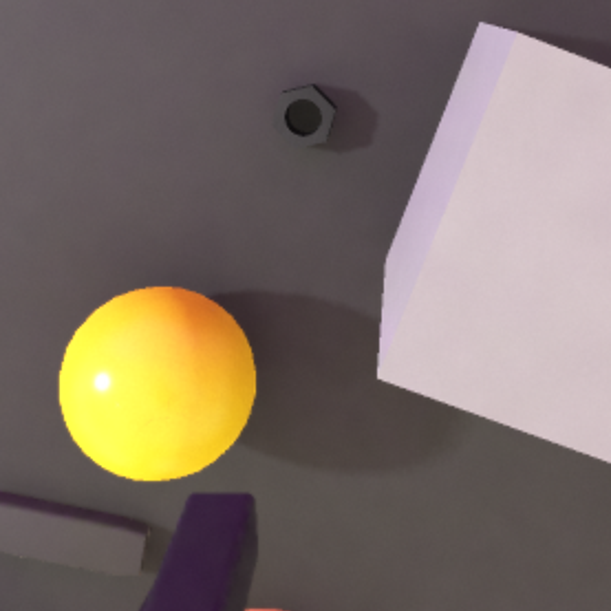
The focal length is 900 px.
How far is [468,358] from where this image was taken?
0.147 m

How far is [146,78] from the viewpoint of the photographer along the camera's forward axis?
0.683 feet

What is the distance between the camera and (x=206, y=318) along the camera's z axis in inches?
7.78

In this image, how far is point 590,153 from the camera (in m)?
0.134

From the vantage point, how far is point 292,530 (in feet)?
0.796

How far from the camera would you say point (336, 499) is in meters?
0.239
